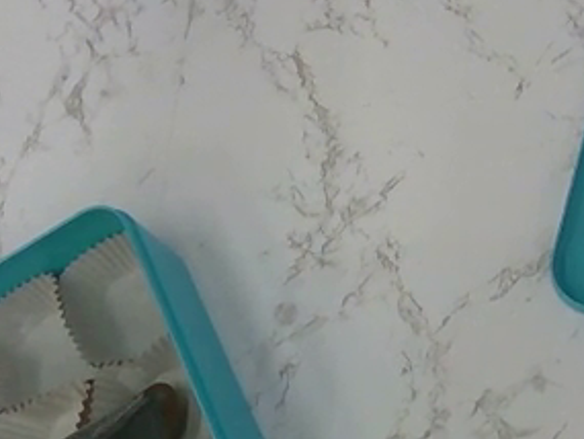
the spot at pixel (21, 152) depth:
20.8 inches.
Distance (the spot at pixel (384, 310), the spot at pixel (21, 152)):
10.4 inches.
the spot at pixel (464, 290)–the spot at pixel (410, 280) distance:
1.1 inches.
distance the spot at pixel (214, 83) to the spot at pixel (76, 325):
6.6 inches.
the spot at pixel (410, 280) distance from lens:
15.8 inches.
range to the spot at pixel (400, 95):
17.8 inches.
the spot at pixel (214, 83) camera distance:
19.8 inches.
